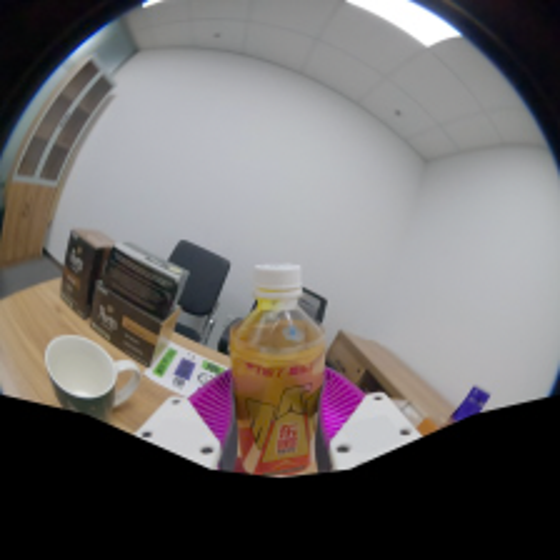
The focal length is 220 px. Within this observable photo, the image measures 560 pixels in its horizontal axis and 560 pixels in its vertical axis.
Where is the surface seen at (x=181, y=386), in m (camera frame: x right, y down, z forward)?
(-0.171, 0.183, 0.311)

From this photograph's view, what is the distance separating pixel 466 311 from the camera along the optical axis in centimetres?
96.6

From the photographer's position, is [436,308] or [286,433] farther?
[436,308]

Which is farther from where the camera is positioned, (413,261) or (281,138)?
(413,261)

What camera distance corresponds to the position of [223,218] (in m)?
1.436

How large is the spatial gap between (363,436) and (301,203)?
5.213 feet

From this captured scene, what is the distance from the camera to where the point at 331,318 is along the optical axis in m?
1.743

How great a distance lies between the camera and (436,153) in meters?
1.481

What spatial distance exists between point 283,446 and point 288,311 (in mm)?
81

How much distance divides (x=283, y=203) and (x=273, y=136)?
0.549m

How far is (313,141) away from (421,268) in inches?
51.82

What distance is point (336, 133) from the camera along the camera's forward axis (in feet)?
4.825

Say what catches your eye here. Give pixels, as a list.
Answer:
- clear plastic bottle (278, 376)
- glossy white ceramic cup (88, 376)
- wooden desk (36, 351)

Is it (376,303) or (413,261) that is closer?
(413,261)

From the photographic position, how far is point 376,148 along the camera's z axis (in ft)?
5.129

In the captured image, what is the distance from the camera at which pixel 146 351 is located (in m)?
0.296

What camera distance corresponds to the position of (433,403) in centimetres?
67.7

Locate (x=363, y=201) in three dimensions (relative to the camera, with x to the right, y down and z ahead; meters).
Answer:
(0.675, -0.636, 1.624)
